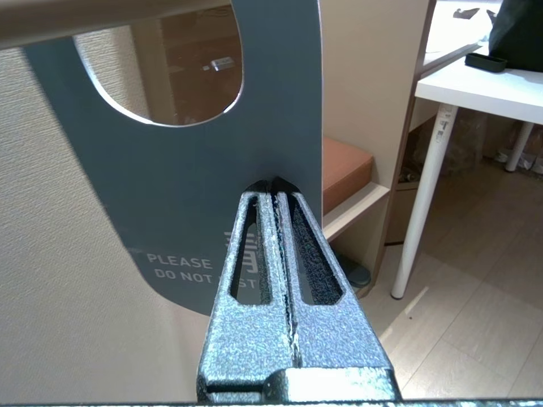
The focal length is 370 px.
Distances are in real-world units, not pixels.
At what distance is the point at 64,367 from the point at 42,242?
0.090 metres

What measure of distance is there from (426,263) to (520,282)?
0.947 ft

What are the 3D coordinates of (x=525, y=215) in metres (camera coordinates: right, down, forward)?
(1.010, 0.047, 1.565)

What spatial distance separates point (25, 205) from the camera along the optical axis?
151 millimetres

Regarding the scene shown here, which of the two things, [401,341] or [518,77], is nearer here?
[518,77]

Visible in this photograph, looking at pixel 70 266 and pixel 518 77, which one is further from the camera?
pixel 518 77

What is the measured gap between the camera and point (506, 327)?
1.160m

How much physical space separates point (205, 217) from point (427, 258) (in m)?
1.381

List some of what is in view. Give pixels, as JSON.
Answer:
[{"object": "sign", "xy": [190, 170]}, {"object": "door handle", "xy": [16, 26]}]

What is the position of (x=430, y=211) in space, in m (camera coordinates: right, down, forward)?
(0.648, 0.035, 1.582)

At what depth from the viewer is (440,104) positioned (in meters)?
0.868

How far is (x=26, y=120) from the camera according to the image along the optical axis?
137 millimetres

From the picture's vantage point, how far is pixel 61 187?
6.23 inches

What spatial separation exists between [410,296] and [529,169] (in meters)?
0.986

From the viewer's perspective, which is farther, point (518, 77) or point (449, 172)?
point (449, 172)

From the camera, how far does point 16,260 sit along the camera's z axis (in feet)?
0.518

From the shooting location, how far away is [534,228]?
59.25 inches

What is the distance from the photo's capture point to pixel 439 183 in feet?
5.698
